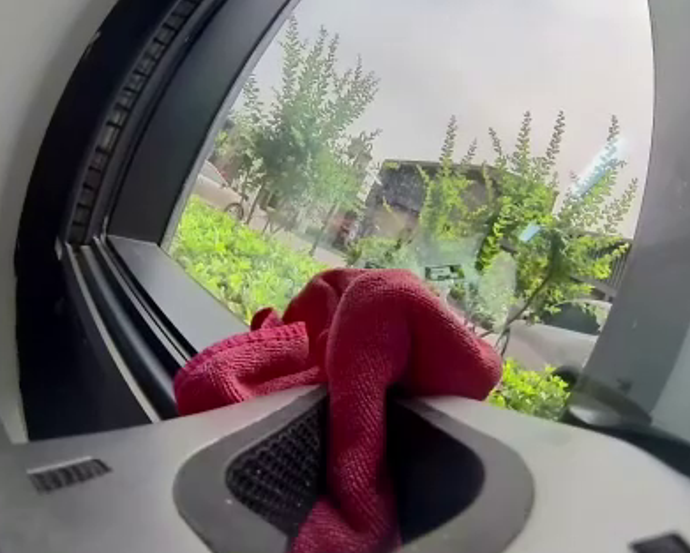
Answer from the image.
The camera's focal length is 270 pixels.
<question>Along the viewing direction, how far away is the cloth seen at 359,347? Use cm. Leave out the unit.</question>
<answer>9.3</answer>
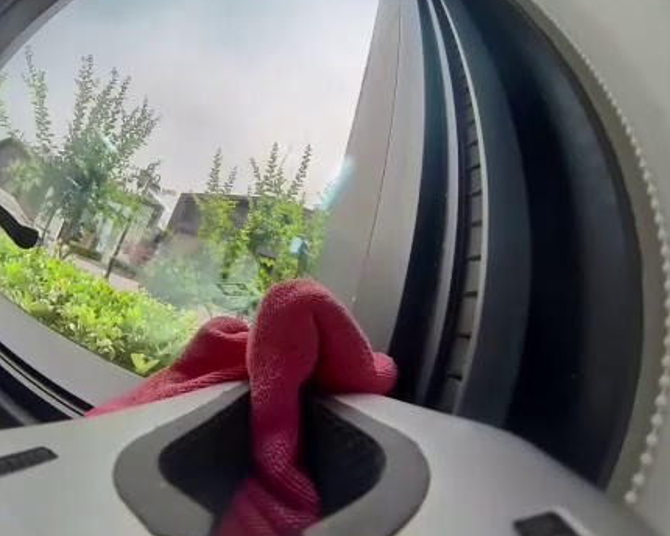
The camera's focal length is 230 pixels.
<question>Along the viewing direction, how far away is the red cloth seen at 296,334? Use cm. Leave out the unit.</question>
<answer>9.3</answer>
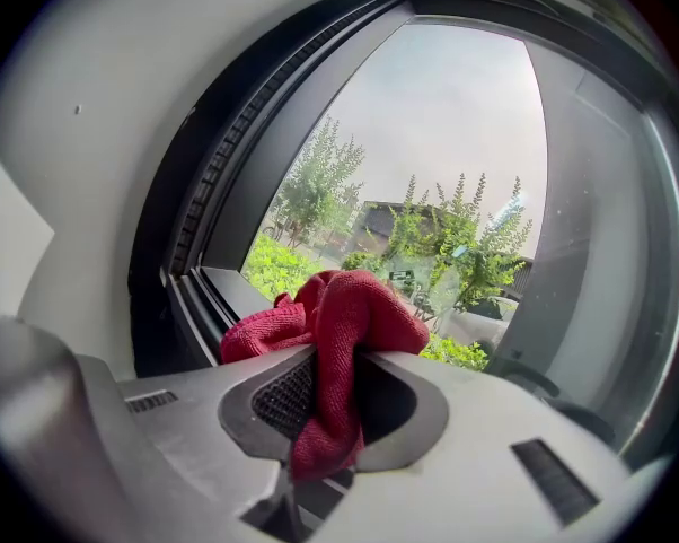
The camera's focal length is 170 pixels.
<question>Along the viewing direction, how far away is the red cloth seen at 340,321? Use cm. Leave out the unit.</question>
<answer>9.2</answer>
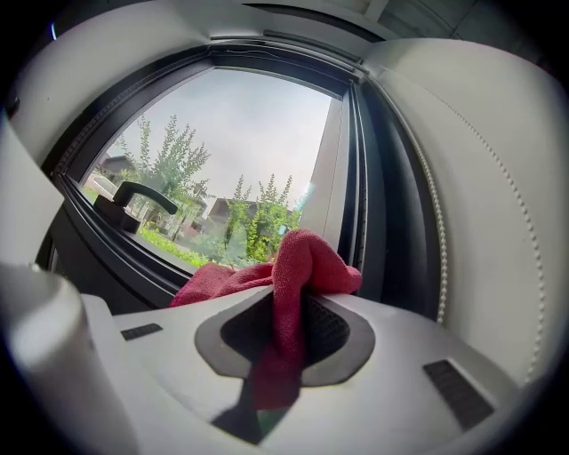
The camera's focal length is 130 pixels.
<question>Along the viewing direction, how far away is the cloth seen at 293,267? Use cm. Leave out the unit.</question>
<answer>9.5</answer>
